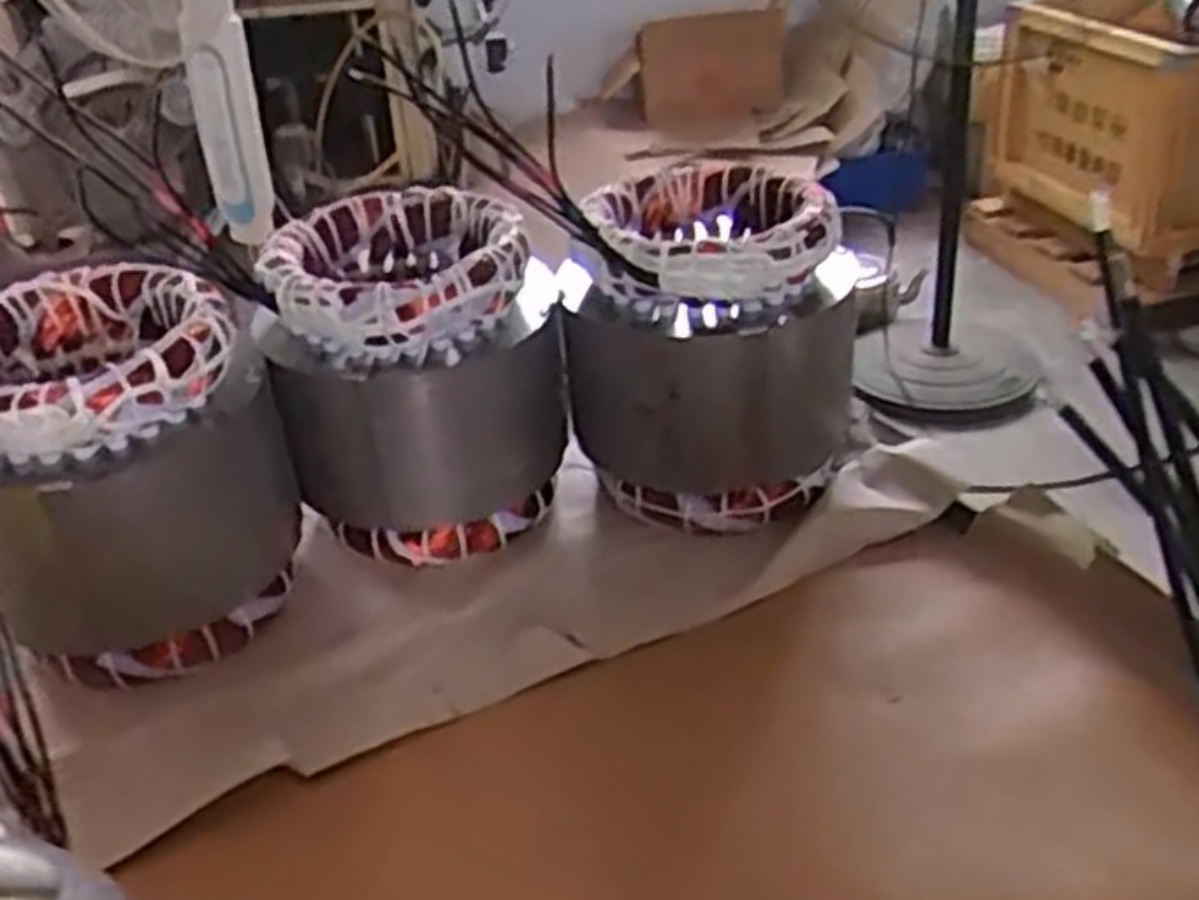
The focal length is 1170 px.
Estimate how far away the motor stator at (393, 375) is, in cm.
61.4
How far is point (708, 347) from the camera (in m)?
0.539
